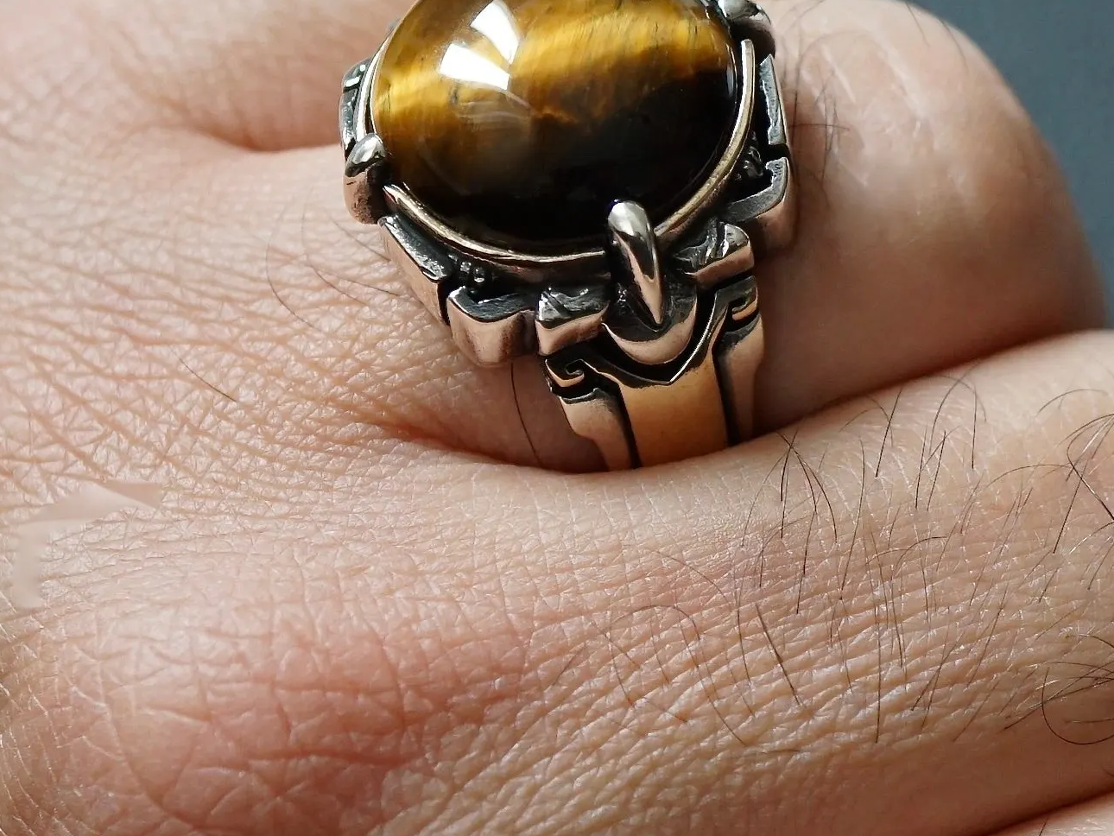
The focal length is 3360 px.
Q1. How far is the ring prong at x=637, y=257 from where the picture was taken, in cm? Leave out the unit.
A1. 14.7

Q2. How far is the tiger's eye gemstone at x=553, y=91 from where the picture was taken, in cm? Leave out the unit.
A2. 14.9

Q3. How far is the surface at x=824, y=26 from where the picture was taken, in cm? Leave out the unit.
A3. 16.1

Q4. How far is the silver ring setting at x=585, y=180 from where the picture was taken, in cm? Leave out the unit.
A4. 14.9

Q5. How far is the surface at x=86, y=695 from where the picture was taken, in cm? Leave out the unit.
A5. 15.2

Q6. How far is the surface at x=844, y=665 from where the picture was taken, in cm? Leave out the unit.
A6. 15.0

